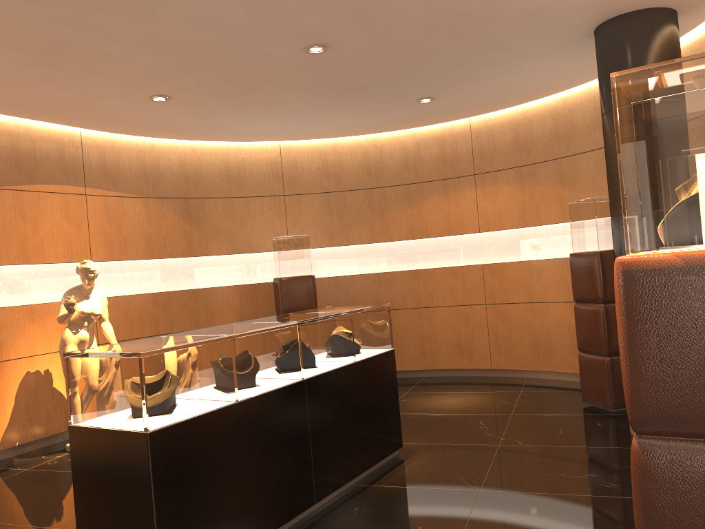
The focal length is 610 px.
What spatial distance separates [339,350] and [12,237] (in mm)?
3797

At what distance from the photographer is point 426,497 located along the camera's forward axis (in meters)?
3.99

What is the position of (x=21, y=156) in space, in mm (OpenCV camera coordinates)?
(-3339, -1094, 6163)

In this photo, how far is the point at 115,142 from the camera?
711 centimetres

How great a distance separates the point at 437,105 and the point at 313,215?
2311 millimetres

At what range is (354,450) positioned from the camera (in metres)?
4.33

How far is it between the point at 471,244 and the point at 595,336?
8.09 feet

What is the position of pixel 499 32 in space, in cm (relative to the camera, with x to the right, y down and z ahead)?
(117, -185, 487)

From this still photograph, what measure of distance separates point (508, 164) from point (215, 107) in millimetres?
3584

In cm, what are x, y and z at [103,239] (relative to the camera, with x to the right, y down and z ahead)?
(-281, -28, 690)

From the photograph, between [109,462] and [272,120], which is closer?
[109,462]

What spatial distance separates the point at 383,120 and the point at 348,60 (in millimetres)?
2279

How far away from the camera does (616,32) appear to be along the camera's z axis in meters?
4.75

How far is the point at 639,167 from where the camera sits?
5.39 feet

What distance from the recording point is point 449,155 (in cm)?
798

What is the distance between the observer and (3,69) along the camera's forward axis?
476cm

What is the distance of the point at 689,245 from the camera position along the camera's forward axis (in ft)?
5.22

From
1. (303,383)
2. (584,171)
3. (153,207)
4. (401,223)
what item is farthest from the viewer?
(401,223)

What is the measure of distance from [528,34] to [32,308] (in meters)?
5.33

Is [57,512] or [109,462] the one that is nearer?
[109,462]

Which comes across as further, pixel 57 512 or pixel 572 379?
pixel 572 379

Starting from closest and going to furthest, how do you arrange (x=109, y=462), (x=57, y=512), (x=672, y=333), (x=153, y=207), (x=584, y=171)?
1. (x=672, y=333)
2. (x=109, y=462)
3. (x=57, y=512)
4. (x=584, y=171)
5. (x=153, y=207)

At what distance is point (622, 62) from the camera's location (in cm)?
473
